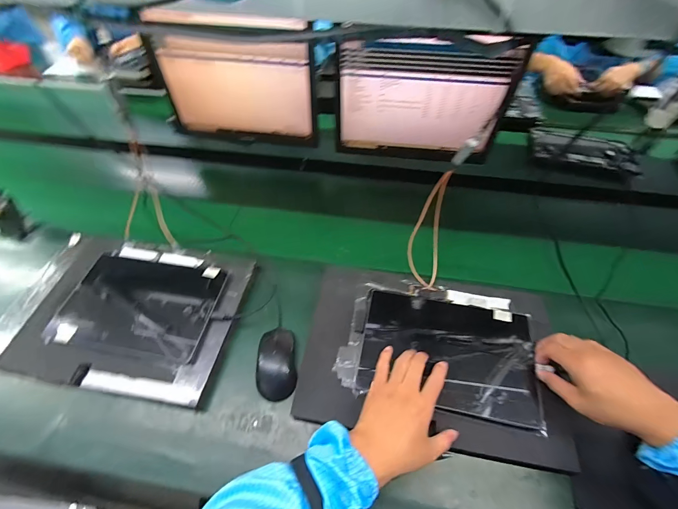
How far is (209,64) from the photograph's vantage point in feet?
2.226

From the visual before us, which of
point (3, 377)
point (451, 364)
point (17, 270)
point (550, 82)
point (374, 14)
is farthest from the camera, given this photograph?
point (550, 82)

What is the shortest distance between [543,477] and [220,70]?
924mm

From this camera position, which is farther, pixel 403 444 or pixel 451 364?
pixel 451 364

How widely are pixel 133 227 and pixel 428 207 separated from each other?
21.67 inches

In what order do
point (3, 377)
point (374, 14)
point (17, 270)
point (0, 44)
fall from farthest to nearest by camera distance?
1. point (0, 44)
2. point (17, 270)
3. point (3, 377)
4. point (374, 14)

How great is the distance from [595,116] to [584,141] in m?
0.251

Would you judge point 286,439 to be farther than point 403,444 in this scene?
Yes

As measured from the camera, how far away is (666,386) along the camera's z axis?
1.642ft

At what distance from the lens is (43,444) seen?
0.441 metres

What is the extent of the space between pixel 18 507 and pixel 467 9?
0.868 meters

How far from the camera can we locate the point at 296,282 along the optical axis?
0.599m

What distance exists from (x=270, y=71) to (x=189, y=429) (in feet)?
2.248

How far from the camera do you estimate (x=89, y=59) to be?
117.6cm

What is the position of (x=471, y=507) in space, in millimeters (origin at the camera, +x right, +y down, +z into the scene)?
(171, 326, 403)

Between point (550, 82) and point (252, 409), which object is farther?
point (550, 82)

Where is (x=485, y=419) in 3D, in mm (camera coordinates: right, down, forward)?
(198, 223, 423)

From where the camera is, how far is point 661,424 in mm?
328

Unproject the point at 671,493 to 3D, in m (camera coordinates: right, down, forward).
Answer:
(0.344, 0.247, 0.323)

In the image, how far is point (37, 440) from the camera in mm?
445

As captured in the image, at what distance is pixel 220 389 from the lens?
1.569 ft

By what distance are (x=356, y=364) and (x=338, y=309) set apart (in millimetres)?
94

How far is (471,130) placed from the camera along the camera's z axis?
0.706m
